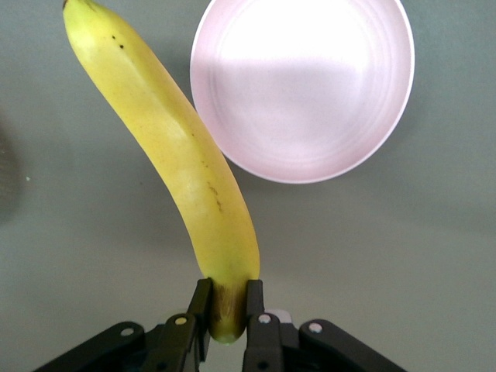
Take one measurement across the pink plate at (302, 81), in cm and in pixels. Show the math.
Physical size ≈ 19.7 cm
Edge pixels: (192, 91), (409, 91)
Apparent size = 409 - 192 = 217 px
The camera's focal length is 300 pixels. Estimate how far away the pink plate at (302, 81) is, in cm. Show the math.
Depth = focal length · physical size / apparent size = 300 · 19.7 / 217 = 27.2 cm
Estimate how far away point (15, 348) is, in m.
0.622
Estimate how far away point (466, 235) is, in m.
0.306
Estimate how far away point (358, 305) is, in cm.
37.2
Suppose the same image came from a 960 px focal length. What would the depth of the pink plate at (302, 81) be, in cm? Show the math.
Depth = focal length · physical size / apparent size = 960 · 19.7 / 217 = 87.2 cm
